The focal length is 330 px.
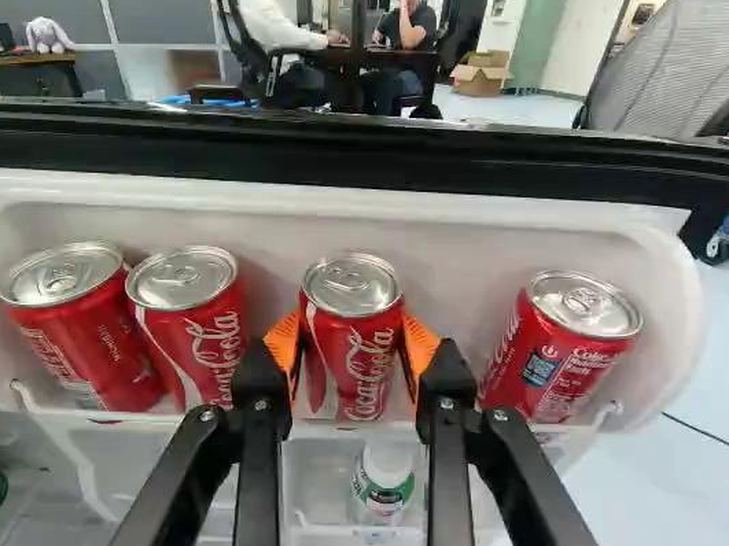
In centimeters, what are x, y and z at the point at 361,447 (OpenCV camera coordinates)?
(-0.2, 14.5, 27.2)

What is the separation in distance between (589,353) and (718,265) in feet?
7.49

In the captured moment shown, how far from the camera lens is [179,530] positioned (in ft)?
0.31

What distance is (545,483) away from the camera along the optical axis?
3.92 inches

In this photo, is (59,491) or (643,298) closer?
(643,298)

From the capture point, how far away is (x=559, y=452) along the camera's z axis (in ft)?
0.71

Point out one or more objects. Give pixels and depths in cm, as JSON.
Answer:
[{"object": "red cans", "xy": [353, 347], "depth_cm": 16.3}]

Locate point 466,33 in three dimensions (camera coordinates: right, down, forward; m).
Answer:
(1.849, -4.366, 5.972)

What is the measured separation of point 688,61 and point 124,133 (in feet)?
4.13

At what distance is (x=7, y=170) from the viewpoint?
161mm

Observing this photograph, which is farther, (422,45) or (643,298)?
(422,45)

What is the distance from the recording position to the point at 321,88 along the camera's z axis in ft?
6.49

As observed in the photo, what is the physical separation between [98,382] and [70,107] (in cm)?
14.5

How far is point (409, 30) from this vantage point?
8.059ft

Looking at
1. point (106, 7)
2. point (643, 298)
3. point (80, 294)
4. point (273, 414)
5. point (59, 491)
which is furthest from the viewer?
point (106, 7)

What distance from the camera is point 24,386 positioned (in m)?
0.17

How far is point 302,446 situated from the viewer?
261mm

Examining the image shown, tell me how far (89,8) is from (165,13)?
0.57 meters
